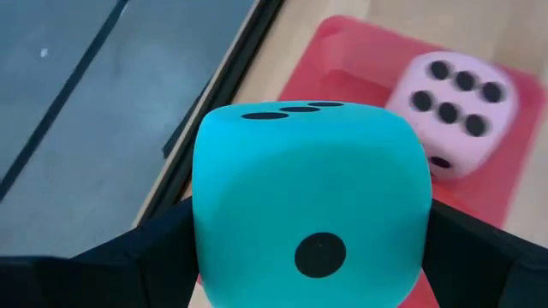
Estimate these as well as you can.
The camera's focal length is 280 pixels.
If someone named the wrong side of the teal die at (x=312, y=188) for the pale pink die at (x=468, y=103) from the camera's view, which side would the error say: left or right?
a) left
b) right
a) left
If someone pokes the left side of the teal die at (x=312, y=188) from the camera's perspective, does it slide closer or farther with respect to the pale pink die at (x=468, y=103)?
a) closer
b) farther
a) closer
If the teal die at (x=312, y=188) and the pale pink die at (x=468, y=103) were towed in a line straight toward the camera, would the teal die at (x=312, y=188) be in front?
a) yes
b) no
a) yes
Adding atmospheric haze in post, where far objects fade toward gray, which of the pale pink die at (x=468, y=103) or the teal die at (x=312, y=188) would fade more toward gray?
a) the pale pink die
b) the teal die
a) the pale pink die
